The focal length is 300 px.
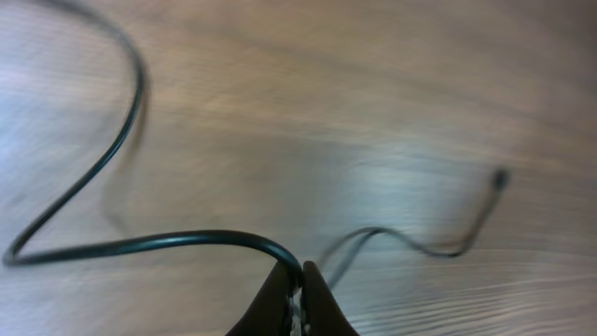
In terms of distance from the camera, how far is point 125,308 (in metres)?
0.158

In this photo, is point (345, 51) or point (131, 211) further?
point (345, 51)

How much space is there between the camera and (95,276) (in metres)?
0.152

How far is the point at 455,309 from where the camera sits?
267mm

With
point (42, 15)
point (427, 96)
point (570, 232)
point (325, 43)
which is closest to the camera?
point (42, 15)

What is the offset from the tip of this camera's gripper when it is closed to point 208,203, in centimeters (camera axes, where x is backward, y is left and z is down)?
(-7.9, 5.1, -1.4)

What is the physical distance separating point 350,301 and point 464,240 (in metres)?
0.124

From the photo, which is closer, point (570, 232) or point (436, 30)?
point (436, 30)

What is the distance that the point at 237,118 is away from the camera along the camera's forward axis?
179mm

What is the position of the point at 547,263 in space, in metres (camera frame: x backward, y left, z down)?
(-0.325, -0.270, 0.103)

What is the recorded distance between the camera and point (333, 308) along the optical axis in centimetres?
6.4

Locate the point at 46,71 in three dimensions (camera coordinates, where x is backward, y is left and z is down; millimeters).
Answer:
(-141, 119, -46)

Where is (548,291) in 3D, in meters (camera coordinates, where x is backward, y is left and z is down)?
(-0.328, -0.273, 0.135)

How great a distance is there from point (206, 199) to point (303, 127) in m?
0.075

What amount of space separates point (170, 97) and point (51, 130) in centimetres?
5.6

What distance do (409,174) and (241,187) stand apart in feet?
0.439

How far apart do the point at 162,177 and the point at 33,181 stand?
5.6cm

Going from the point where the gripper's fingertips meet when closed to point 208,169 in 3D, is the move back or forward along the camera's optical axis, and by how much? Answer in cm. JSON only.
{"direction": "forward", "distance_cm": 7.8}

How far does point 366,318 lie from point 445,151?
148 millimetres

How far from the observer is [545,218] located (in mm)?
320

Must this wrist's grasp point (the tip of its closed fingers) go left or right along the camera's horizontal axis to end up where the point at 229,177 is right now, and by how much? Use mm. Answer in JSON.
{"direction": "left", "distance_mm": 40}

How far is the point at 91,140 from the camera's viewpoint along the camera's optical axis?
5.88 inches

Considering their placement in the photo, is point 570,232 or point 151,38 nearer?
point 151,38

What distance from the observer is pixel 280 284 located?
75mm

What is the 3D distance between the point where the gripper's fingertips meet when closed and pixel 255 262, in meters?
0.099

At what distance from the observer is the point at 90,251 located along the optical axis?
0.151 meters

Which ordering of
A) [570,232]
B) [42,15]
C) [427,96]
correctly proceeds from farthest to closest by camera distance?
[570,232] > [427,96] > [42,15]
